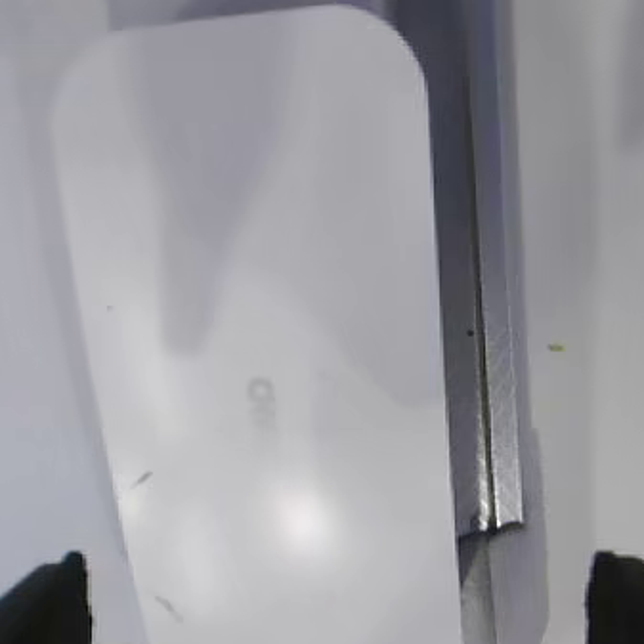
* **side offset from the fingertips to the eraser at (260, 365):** Left 0.4 inches
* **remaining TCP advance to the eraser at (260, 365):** 1.8 inches
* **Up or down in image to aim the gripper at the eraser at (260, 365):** Up
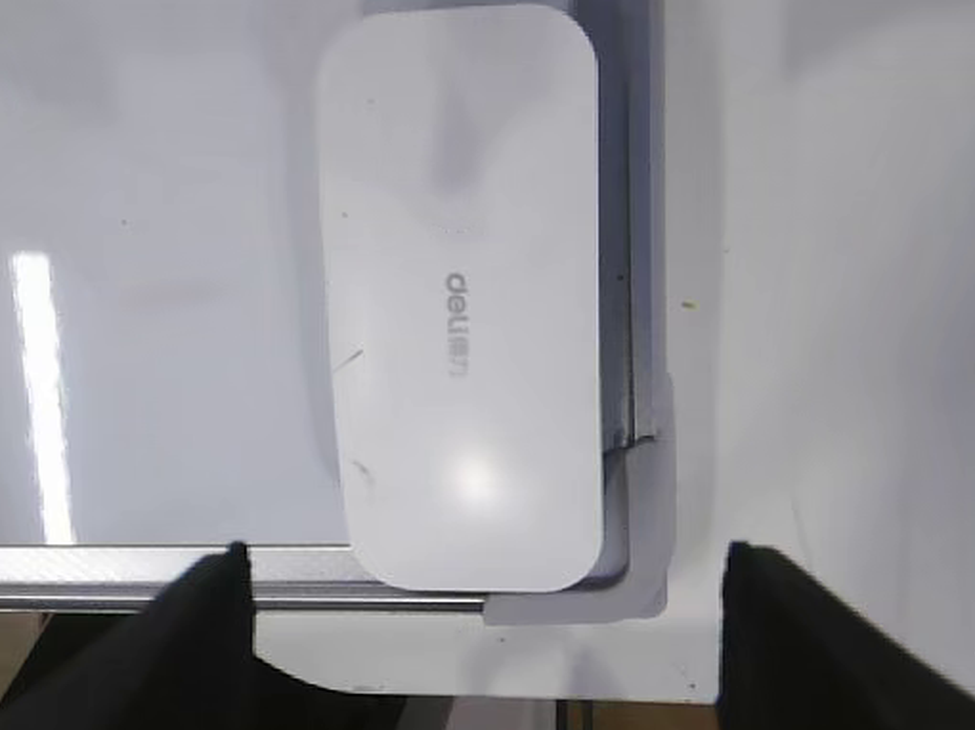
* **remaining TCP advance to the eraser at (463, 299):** 3.7 inches
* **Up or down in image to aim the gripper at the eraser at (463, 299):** Up
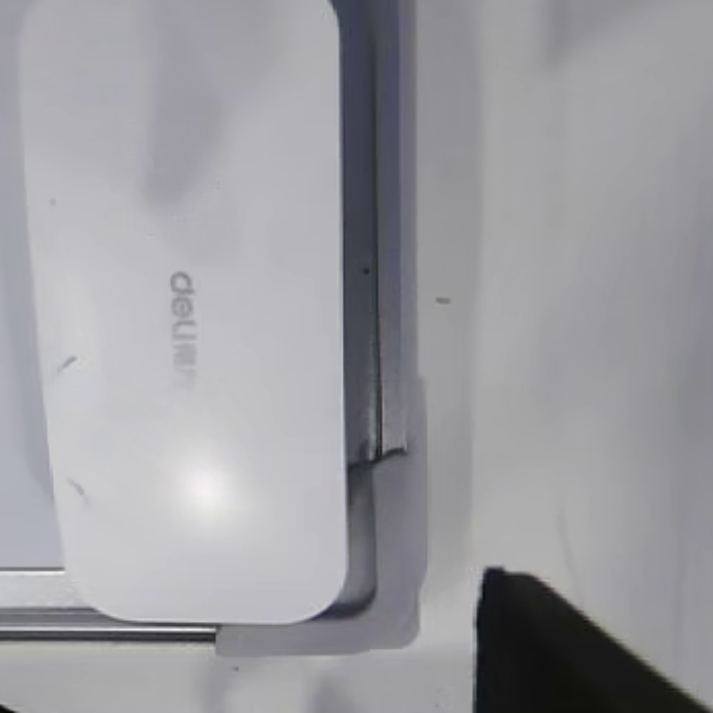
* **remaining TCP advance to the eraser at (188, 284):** 3.4 inches
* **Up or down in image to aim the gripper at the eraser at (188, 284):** Up
